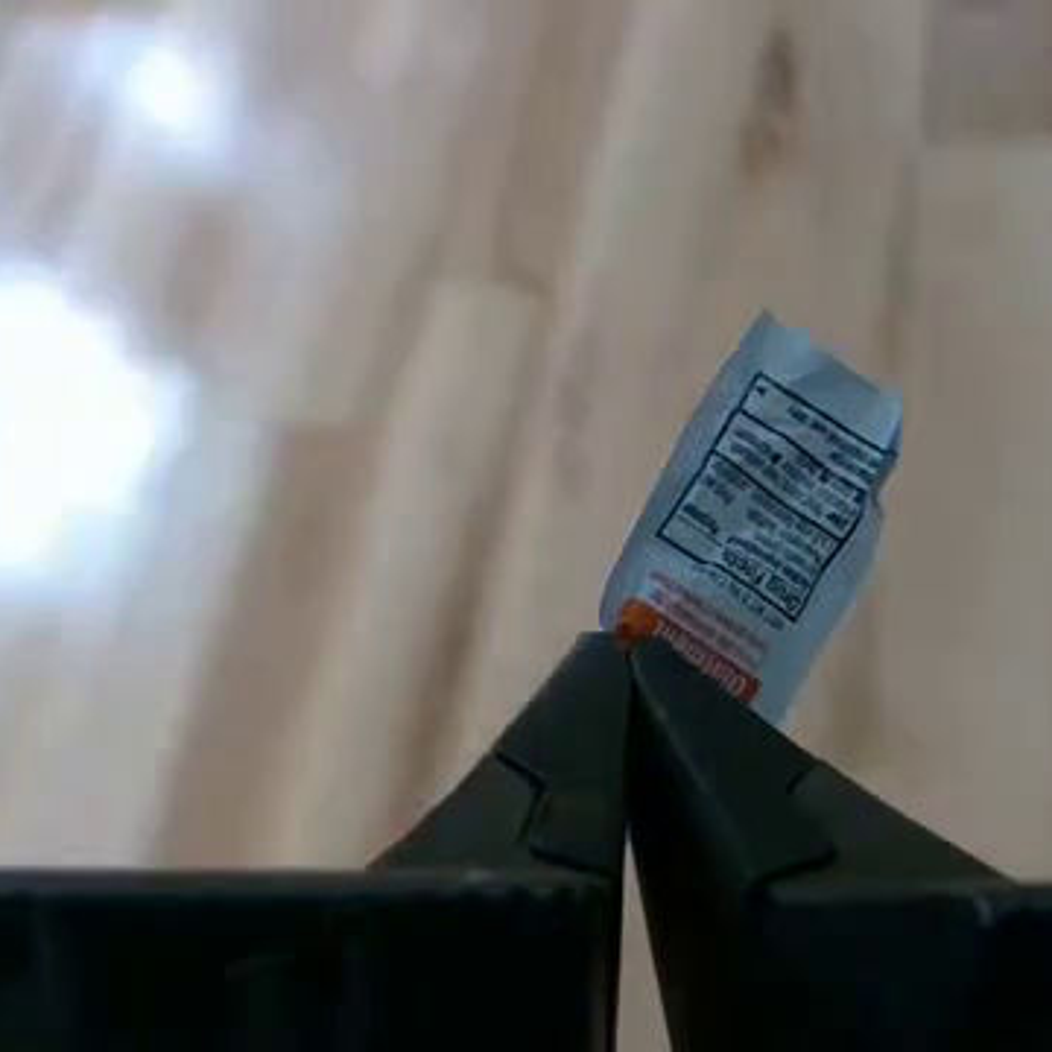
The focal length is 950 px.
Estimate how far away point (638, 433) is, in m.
0.252
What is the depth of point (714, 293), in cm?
25.8
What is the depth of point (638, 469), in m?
0.248
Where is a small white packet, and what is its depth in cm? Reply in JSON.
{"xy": [761, 521], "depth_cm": 11.1}
